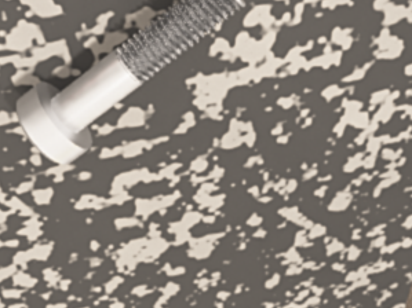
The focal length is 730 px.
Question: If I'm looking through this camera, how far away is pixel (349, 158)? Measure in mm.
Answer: approx. 349 millimetres

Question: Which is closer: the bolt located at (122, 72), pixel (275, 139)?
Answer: the bolt located at (122, 72)

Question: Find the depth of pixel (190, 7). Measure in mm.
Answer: approx. 255 millimetres

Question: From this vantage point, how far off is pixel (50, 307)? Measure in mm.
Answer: approx. 367 millimetres

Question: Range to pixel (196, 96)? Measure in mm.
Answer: approx. 302 millimetres

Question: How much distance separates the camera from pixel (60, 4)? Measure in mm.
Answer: approx. 260 millimetres

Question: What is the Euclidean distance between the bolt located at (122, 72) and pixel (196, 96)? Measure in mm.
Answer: approx. 51 millimetres

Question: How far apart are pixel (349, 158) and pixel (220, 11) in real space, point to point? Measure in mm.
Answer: approx. 125 millimetres

